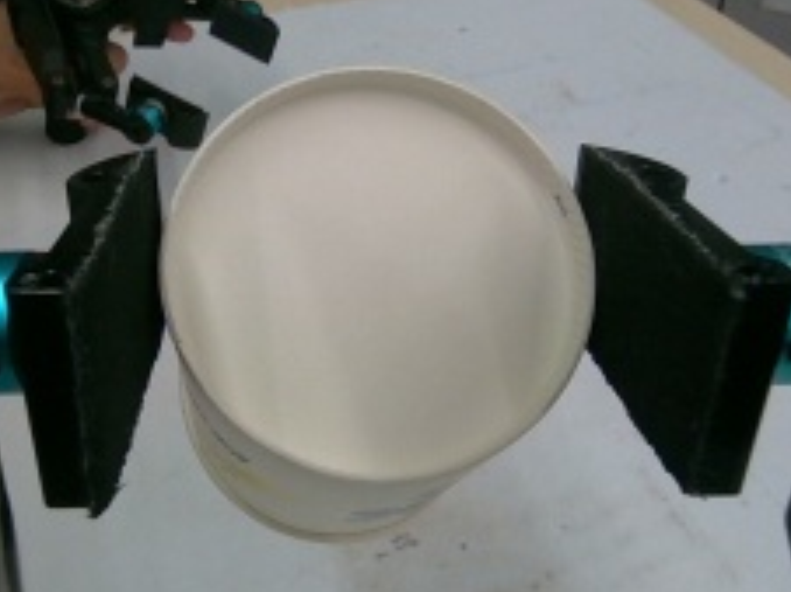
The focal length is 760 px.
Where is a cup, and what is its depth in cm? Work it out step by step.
Position in the image: (372, 303)
Edges: (234, 115), (485, 461)
Size in the image = √((485 − 234)² + (461 − 115)²) = 427 px
True size ≈ 5.3 cm
Depth = focal length × true size / size in the image = 760 × 5.3 / 427 = 9.4 cm
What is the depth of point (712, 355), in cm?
7.8
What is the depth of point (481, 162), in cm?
10.1
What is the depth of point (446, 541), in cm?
27.3
